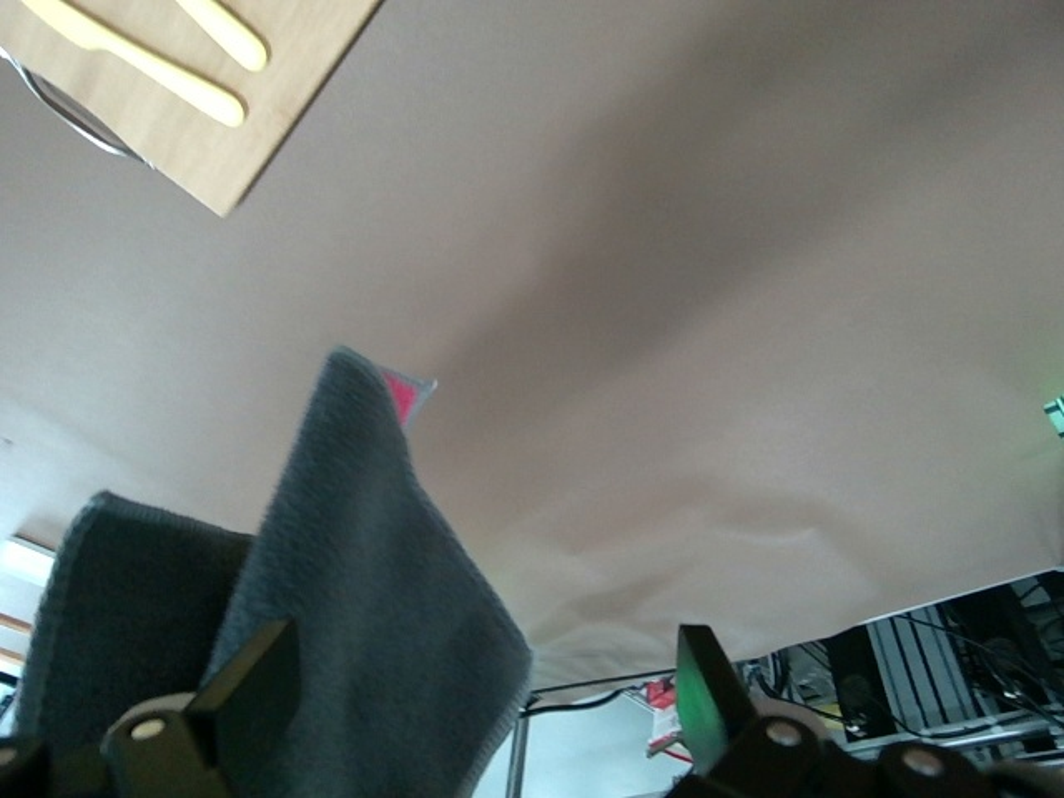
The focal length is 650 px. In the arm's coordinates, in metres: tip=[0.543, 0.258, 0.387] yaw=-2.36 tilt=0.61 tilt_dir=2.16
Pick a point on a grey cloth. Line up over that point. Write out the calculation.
Grey cloth: at (416, 657)
Where the gripper would land: (584, 126)
Offset right in the image ≈ -0.034 m
Offset up in the image ≈ -0.060 m
Image right, in the arm's axes = (cos(yaw), sin(yaw)) = (cos(-2.36), sin(-2.36)) = (-0.710, -0.704)
Image up, in the arm's axes = (-sin(yaw), cos(yaw)) = (0.704, -0.710)
Move = offset right * image right + offset up * image up = -0.034 * (-0.710, -0.704) + (-0.060) * (0.704, -0.710) = (-0.018, 0.067) m
Target = tip + move = (0.543, 0.258) + (-0.018, 0.067) = (0.525, 0.325) m
Length of the move = sqrt((-0.018)^2 + 0.067^2) = 0.069 m
Lined up already (within 0.02 m)? 0.069 >= 0.02, so no
